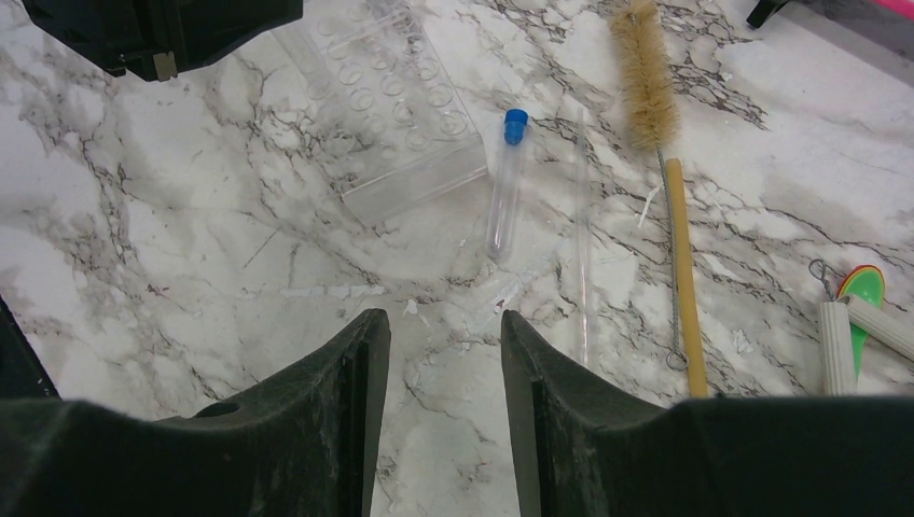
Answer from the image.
If the brush seen at column 652, row 112 tows the white cylinder seen at column 832, row 311 behind it, which way is the pair heading in the image, right or left?
left
Which side of the white cylinder seen at column 832, row 311, right or left from the camera's view, is nearer to the brush seen at column 652, row 112 for a hand to reach in?
left
